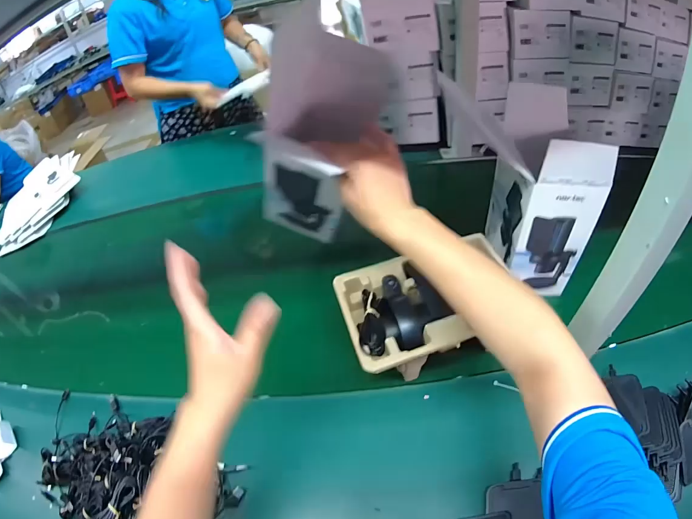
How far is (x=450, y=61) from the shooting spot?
0.68 meters

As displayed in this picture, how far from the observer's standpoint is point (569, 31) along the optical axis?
0.59m

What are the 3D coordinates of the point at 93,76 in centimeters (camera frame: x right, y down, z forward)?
(-294.6, -218.8, 321.8)

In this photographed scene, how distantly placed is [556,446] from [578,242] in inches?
13.35

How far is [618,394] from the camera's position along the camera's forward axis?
39.2 centimetres

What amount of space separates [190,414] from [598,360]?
0.56 m

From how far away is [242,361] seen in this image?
11.55 inches

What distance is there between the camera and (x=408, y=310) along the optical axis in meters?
0.48

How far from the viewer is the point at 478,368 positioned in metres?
0.50

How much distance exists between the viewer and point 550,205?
1.361ft

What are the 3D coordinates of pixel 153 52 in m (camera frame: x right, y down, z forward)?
(-0.582, -0.638, 0.895)

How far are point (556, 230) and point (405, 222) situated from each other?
0.24 m

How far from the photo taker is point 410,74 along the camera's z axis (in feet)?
2.38

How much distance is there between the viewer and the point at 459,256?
13.17 inches

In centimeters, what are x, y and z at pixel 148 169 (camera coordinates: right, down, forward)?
(-66.3, -30.9, 110.2)
